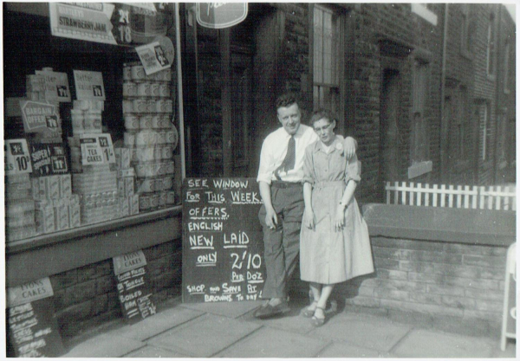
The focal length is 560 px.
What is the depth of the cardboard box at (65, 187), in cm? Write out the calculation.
Endpoints: (64, 174), (66, 197)
Real size ≈ 18.2 cm
Apparent size = √((66 - 64)² + (197 - 174)²) = 23 px
Depth = focal length · real size / apparent size = 560 · 18.2 / 23 = 443.1 cm
